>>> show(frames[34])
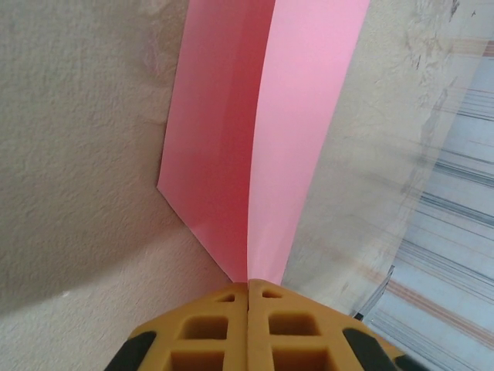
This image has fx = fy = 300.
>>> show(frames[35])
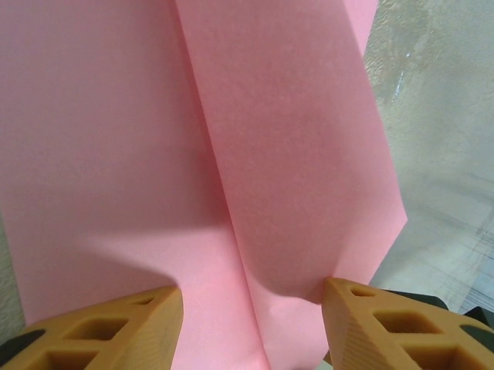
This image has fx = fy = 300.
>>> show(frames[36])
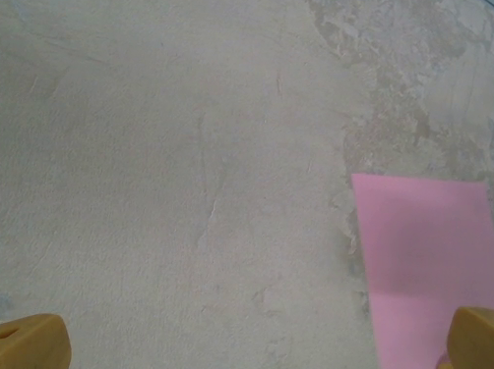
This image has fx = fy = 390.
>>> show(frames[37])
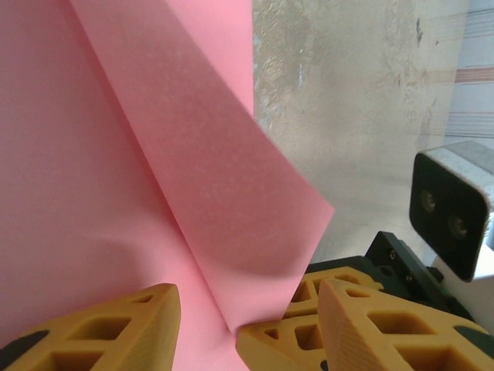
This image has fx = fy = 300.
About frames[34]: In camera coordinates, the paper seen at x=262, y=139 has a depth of 9.7 centimeters.
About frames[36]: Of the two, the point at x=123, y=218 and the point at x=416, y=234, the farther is the point at x=416, y=234.
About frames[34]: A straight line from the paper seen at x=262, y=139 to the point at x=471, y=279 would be 71.4 centimeters long.
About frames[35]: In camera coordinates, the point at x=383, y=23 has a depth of 10.3 centimeters.
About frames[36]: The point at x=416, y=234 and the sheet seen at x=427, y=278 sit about 3.7 centimeters from each other.
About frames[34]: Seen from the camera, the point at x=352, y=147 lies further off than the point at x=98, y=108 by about 13.8 centimeters.
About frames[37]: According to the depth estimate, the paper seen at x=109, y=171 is 8.5 centimeters from the camera.
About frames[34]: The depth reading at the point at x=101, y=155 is 7.7 centimeters.
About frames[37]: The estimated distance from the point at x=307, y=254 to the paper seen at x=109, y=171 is 6.5 centimeters.
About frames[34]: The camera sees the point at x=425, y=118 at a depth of 35.4 centimeters.
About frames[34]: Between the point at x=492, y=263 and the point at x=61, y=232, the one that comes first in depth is the point at x=61, y=232.
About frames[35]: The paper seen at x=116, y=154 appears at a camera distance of 6.5 centimeters.
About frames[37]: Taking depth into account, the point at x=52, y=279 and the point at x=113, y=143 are 3.9 centimeters apart.
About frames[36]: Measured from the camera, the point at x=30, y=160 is 18.6 centimeters away.
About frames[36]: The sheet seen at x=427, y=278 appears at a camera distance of 31.6 centimeters.
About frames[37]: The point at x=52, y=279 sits 7.8 centimeters from the camera.
